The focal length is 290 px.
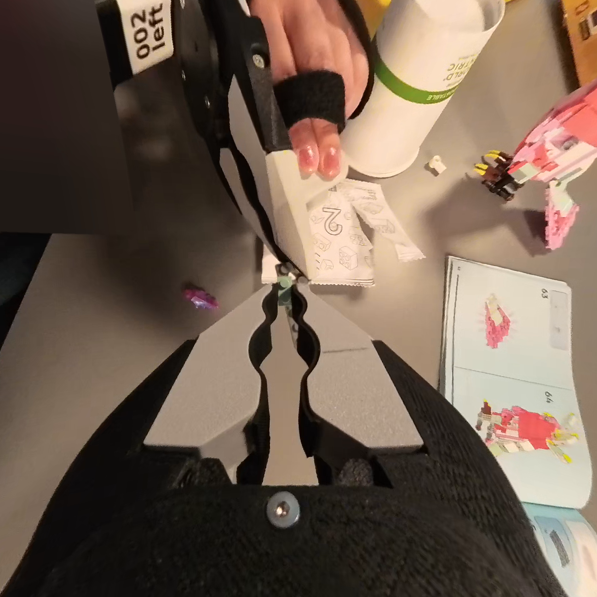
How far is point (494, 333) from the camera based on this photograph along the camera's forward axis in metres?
0.259

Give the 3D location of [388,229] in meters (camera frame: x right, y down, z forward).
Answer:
(0.074, -0.056, 0.243)

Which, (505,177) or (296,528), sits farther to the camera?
(505,177)

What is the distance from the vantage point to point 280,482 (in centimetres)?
20.1

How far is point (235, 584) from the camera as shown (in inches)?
1.56

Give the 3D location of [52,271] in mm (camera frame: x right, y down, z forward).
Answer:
(-181, -20, 202)

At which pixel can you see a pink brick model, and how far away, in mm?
(570, 138), 231 mm

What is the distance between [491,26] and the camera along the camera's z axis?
0.181m

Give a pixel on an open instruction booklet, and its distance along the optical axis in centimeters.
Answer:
(508, 377), 25.0 centimeters

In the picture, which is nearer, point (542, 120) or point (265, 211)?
point (265, 211)

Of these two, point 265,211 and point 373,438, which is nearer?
point 373,438

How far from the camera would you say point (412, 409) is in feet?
0.238

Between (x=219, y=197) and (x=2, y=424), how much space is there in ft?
0.725

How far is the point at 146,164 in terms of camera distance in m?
0.233

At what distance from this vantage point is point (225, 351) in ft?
0.295

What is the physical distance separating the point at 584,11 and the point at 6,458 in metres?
0.672

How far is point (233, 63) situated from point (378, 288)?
0.181m

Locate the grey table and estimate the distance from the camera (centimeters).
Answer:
(92, 340), 19.7 centimeters

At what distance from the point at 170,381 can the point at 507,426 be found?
0.888 feet

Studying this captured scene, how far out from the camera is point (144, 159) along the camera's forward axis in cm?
23.4

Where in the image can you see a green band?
(410, 91)
